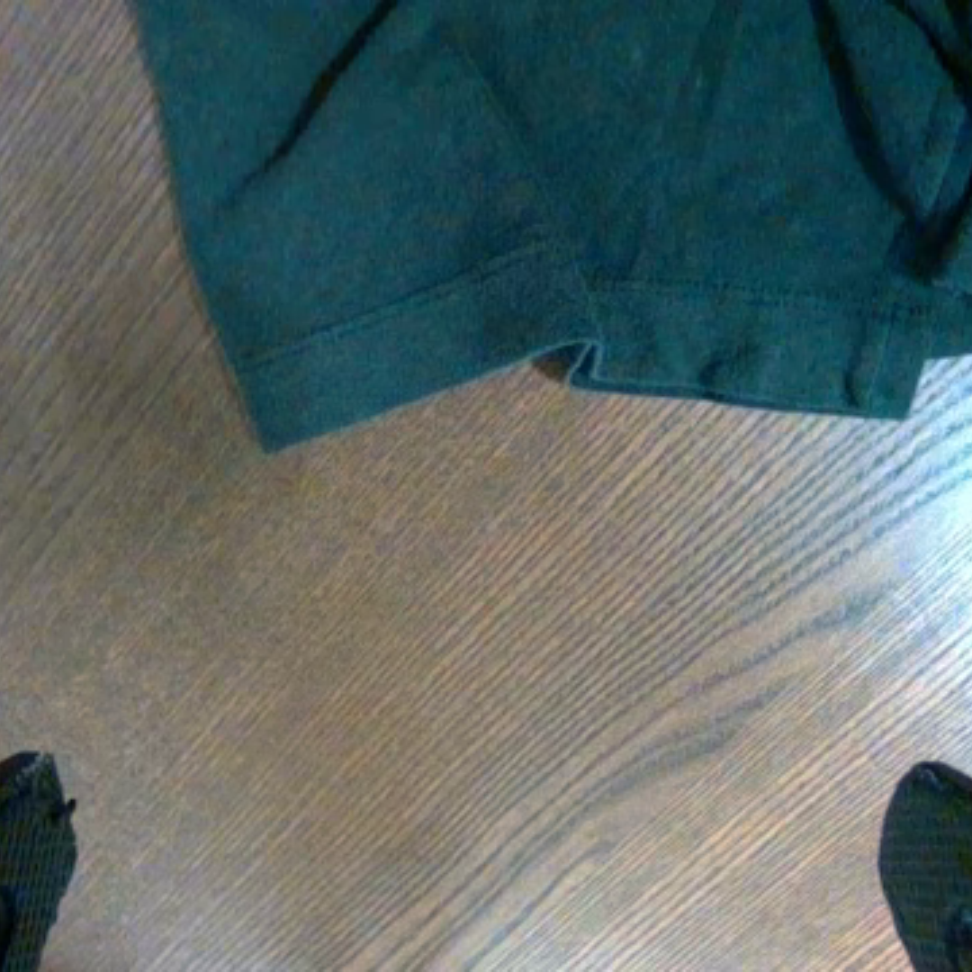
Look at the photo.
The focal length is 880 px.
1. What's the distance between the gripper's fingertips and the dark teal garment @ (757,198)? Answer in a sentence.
The Euclidean distance from the gripper fingertips to the dark teal garment is 15.5 cm.
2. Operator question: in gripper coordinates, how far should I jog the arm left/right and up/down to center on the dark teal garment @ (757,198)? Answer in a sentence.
To line the gripper up with the dark teal garment @ (757,198) in its own frame, it should move 6.2 cm right and 4.8 cm up.
